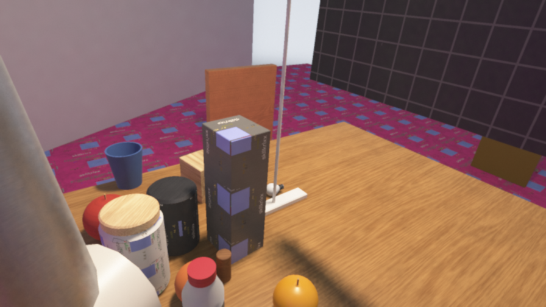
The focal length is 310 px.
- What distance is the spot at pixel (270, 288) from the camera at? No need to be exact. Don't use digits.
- forty-five centimetres
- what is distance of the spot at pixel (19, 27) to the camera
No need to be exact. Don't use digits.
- two hundred fourteen centimetres
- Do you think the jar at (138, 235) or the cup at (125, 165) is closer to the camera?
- the jar
